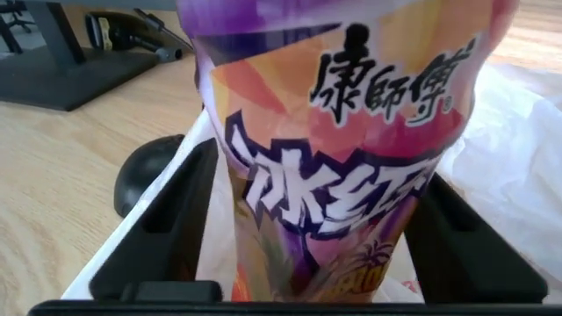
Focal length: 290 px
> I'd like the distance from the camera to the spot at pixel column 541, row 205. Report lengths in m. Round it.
~0.18m
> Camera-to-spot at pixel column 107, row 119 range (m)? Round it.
~0.32m
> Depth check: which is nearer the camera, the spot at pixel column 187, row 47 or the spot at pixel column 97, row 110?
the spot at pixel column 97, row 110
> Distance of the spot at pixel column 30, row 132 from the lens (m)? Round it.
~0.30m
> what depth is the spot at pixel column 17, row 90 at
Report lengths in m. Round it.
~0.36m
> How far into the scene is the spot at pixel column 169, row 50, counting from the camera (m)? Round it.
~0.46m
